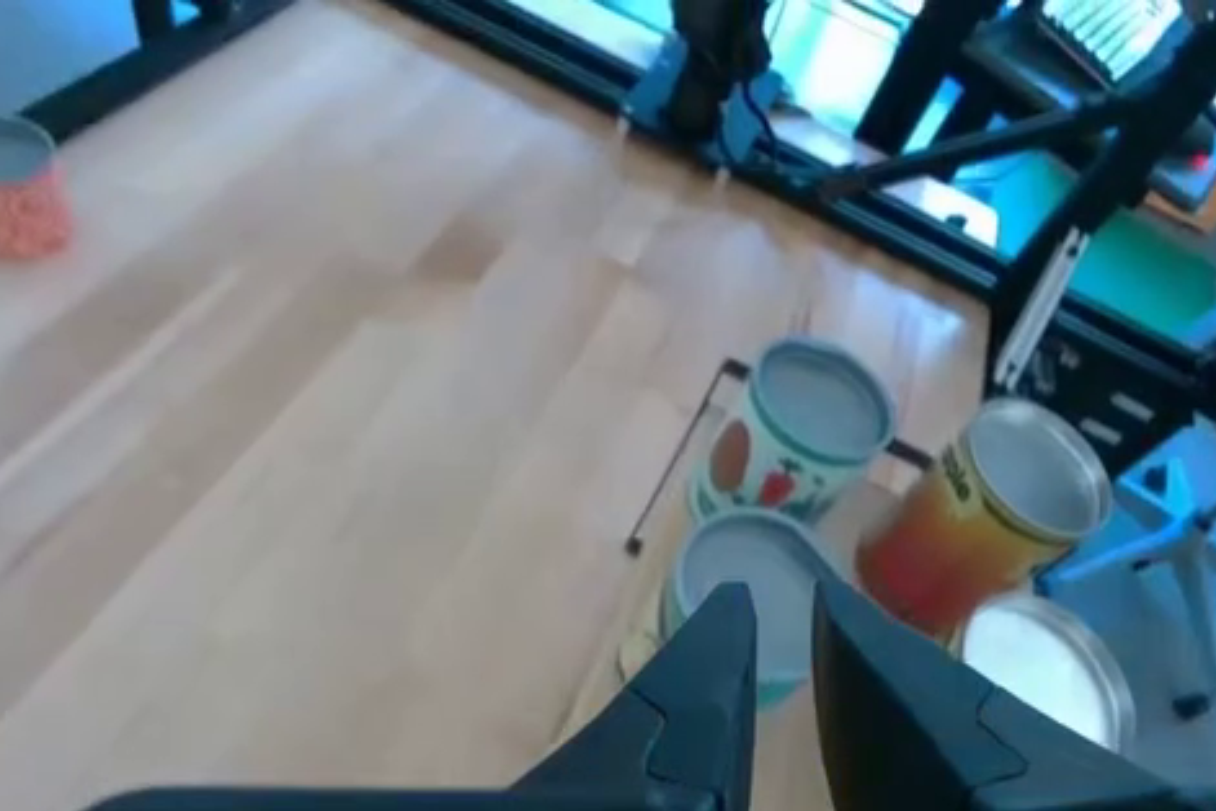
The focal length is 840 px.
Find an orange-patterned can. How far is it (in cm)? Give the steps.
Position in the image: (1010, 499)
Edges: (927, 472), (1033, 566)
Span in pixels = √((1033 − 927)² + (566 − 472)²) = 142 px
Actual span ≈ 5.7 cm
Distance = focal length × actual span / span in pixels = 840 × 5.7 / 142 = 33.7 cm
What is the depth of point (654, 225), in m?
0.747
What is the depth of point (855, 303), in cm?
78.1
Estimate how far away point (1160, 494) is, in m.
1.991
